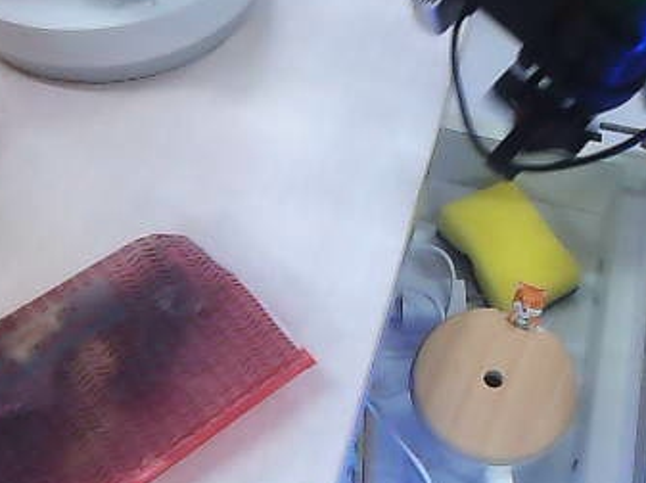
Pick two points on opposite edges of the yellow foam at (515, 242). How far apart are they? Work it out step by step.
Actual span ≈ 6.4 cm
Edge pixels: (476, 271), (543, 223)
Span in pixels = √((543 − 476)² + (271 − 223)²) = 82 px
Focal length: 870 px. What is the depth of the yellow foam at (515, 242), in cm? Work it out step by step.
Distance = focal length × actual span / span in pixels = 870 × 6.4 / 82 = 67.9 cm
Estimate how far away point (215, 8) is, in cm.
53.3
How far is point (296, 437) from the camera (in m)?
0.422
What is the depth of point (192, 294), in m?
0.431
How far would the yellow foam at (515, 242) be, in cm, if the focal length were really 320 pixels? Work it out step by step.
Distance = focal length × actual span / span in pixels = 320 × 6.4 / 82 = 25.0 cm
